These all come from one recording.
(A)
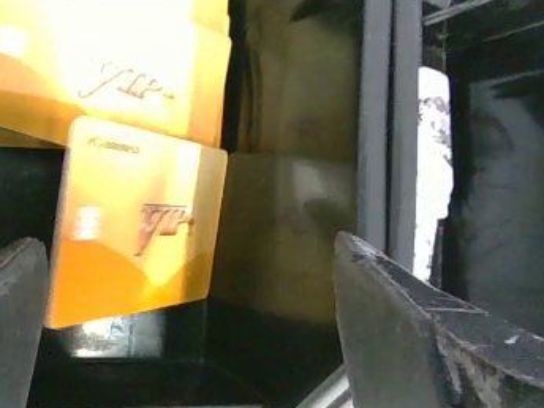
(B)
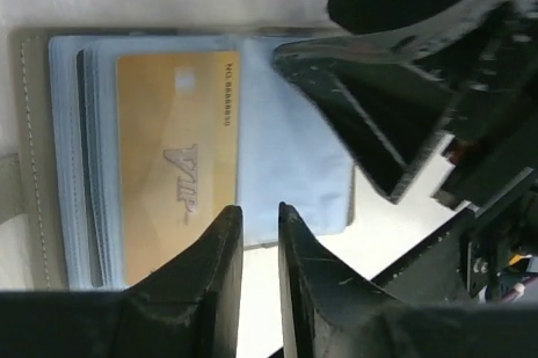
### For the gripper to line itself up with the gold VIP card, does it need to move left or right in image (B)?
left

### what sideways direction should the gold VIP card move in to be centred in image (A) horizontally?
right

